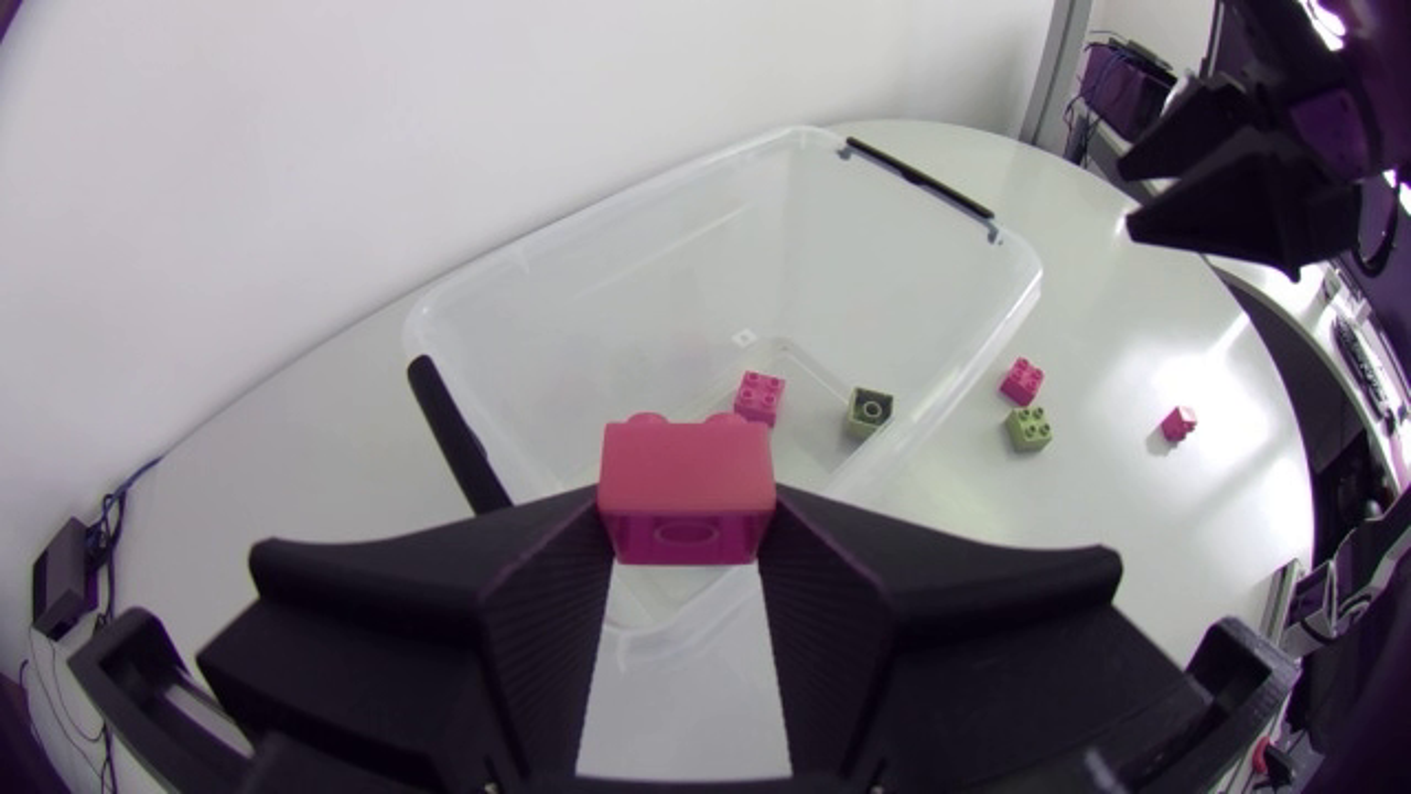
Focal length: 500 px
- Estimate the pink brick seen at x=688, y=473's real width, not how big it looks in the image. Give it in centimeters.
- approximately 3.3 centimeters
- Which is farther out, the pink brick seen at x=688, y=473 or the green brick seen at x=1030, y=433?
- the green brick
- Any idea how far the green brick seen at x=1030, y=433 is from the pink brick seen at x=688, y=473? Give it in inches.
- approximately 14.0 inches
